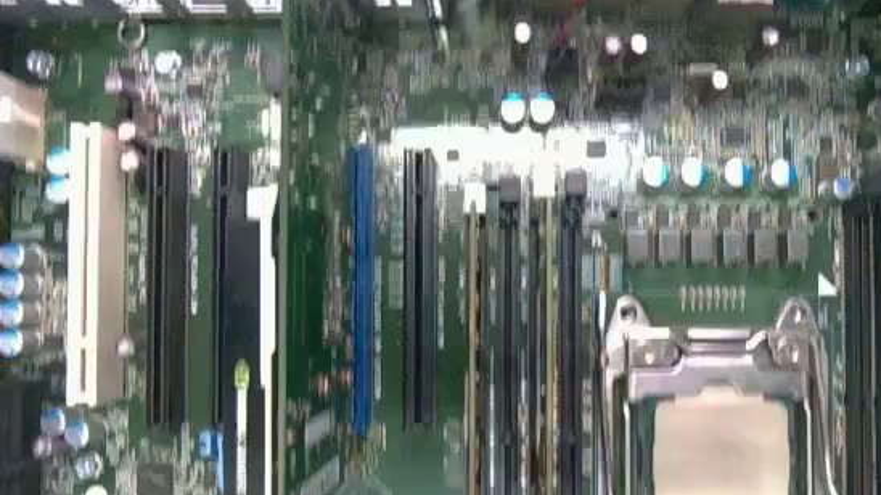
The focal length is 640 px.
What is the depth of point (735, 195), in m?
0.21
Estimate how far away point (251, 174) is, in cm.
20.8
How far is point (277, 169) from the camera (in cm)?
20.7
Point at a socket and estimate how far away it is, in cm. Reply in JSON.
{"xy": [724, 454], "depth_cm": 20.1}
